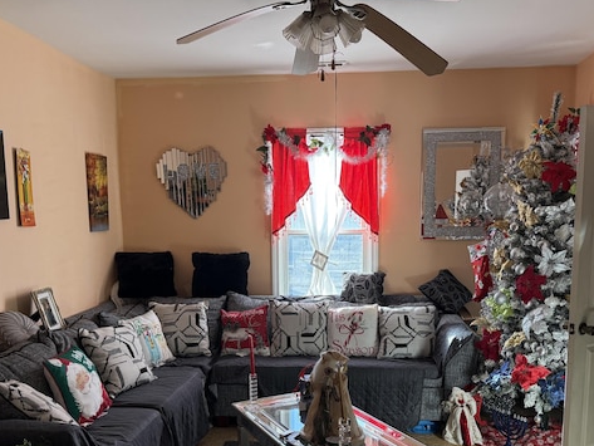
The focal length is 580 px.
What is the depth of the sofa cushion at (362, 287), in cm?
463.7
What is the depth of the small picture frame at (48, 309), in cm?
367.8
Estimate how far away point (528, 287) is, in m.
3.611
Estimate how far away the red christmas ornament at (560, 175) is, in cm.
354.7
